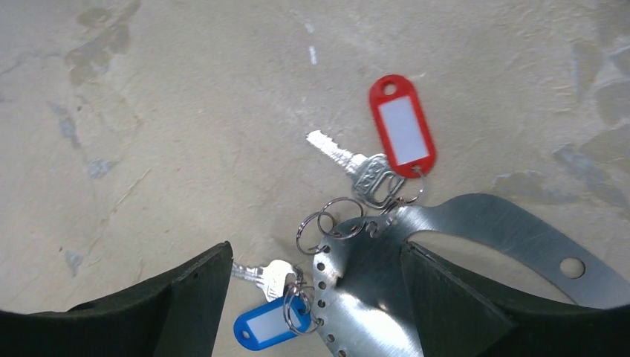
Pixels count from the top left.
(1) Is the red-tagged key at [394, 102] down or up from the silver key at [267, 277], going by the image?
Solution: up
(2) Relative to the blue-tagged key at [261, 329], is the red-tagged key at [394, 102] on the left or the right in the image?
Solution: right
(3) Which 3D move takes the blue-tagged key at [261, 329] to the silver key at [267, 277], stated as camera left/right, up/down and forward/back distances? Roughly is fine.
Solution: 0 cm right, 3 cm up, 0 cm forward
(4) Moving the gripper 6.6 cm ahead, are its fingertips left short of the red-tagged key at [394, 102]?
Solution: no
